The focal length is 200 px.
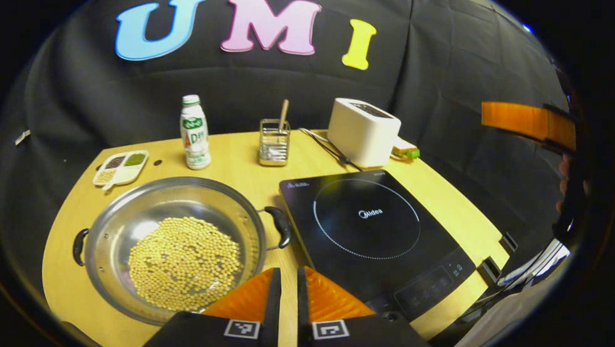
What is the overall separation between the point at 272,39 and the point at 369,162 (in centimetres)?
57.1

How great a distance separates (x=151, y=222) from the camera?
0.870 feet

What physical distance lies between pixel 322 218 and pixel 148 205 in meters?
0.313

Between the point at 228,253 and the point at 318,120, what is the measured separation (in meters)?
0.690

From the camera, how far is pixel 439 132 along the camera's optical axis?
3.118 feet

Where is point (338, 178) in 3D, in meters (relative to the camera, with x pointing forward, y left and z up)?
(0.407, -0.064, -0.012)

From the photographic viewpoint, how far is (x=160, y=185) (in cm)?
28.9

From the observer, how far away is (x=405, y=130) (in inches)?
40.92

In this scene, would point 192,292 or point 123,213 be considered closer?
point 192,292

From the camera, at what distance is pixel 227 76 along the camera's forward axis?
561 millimetres

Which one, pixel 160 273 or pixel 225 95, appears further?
pixel 225 95

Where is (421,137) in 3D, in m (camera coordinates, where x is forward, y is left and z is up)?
(1.061, -0.693, 0.246)

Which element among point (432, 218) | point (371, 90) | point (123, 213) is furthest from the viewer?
point (371, 90)

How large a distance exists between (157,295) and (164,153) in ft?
1.580

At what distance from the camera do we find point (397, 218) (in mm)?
322

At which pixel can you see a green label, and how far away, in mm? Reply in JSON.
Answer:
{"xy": [195, 132], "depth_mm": 397}

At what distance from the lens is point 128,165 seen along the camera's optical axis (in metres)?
0.381

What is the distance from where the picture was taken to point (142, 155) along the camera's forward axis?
43.0 cm
